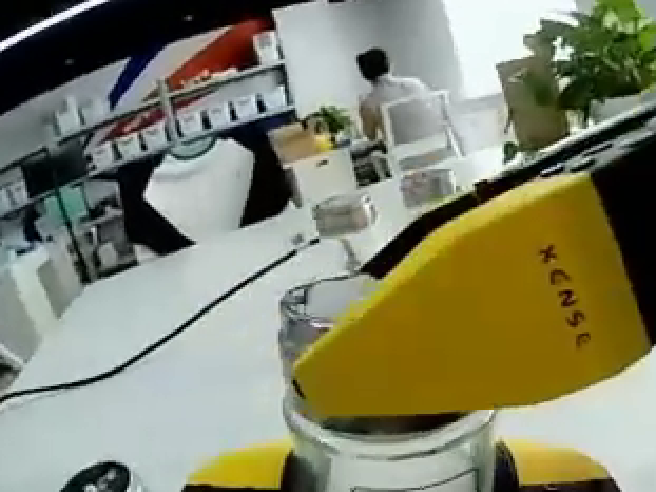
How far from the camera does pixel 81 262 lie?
3.494 m

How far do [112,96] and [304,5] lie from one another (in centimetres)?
263.7

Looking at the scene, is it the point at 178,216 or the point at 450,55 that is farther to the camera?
the point at 450,55

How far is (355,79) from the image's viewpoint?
17.268ft

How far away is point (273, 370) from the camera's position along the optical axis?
0.393m

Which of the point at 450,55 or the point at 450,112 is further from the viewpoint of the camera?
the point at 450,55

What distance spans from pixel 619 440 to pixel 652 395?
4.5cm

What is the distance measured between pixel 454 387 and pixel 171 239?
3.866 feet

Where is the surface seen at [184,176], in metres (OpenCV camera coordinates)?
(-0.406, -0.192, 1.189)

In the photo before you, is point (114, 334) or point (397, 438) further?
point (114, 334)

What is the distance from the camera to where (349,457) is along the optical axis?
0.075 meters

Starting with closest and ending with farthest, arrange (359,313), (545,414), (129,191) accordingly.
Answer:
1. (359,313)
2. (545,414)
3. (129,191)

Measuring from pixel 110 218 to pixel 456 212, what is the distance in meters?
5.302

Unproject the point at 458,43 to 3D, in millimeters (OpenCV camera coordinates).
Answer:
(1239, -2031, 3950)

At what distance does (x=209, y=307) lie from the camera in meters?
0.522

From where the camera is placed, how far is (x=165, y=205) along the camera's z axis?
45.63 inches

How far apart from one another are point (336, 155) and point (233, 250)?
84.55 inches

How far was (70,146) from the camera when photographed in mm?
3325

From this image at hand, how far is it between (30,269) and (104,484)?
11.870 ft

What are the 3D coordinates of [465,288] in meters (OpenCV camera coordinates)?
(0.015, 0.005, 0.048)

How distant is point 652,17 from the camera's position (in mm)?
96

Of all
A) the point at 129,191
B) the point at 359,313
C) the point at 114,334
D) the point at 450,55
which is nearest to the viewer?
the point at 359,313

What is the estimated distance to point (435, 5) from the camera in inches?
159.89
